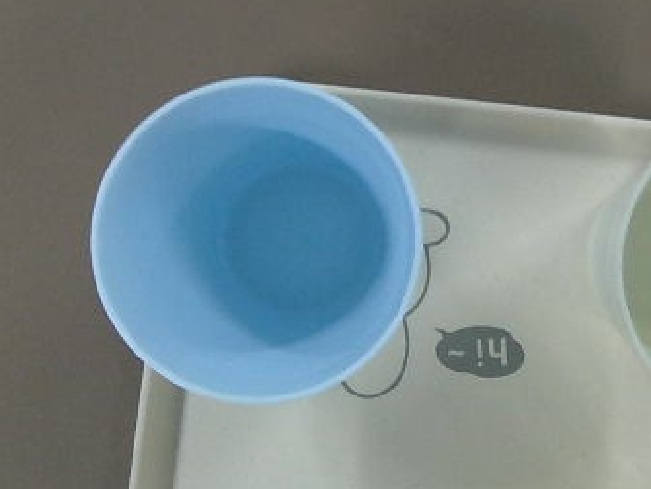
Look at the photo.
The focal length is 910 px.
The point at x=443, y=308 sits 29.1 centimeters from the camera.
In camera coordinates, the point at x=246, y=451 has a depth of 29.6 centimeters.
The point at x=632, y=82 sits 28.8 centimeters from the camera.
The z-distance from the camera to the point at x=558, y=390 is 28.8 centimeters.
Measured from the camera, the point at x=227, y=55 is 30.0 centimeters away.
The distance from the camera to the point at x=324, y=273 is 29.1 centimeters.
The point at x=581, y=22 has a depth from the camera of 29.0 centimeters.
